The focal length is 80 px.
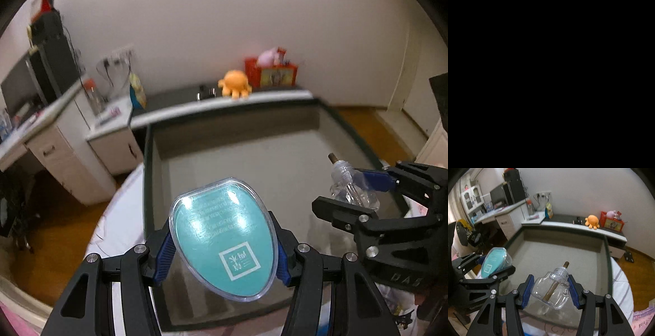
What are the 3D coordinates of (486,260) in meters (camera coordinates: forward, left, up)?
(0.115, 0.118, -0.008)

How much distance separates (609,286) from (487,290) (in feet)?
0.62

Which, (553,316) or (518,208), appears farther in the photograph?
(518,208)

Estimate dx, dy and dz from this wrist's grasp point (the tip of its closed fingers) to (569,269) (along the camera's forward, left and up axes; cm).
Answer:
(6.2, -4.7, 0.4)

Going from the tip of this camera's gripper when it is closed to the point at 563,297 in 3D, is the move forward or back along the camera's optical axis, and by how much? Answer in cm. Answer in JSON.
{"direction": "back", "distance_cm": 3.7}

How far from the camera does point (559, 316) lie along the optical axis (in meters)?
0.13

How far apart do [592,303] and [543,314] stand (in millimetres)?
121

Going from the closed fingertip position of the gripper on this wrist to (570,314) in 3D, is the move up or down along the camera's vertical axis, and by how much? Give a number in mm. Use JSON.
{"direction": "down", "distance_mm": 79}

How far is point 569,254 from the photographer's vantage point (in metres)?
0.22

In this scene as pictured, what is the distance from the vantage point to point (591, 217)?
2.470 ft

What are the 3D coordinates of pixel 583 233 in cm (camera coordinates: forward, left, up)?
(21.0, -9.7, 6.7)

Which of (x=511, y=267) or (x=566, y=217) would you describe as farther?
(x=566, y=217)

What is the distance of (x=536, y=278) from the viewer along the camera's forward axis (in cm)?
18.6

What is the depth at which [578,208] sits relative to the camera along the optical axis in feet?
3.08

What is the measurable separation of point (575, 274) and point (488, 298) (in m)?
0.18

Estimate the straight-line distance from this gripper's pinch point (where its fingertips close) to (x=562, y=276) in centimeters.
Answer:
2.9

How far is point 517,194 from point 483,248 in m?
1.53

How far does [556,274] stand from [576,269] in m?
0.10

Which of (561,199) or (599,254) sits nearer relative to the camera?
(599,254)

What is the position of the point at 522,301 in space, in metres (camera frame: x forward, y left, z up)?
(0.067, 0.027, -0.044)

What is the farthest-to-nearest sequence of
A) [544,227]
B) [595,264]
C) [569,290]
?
[544,227] > [595,264] > [569,290]

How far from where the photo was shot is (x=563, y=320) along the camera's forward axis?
0.12m

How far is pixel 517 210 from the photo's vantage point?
0.88 metres

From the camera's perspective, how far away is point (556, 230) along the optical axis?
0.24 meters

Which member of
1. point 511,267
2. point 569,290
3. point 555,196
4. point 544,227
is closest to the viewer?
point 569,290

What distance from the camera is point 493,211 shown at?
100.7 centimetres

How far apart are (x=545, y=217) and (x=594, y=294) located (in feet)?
3.67
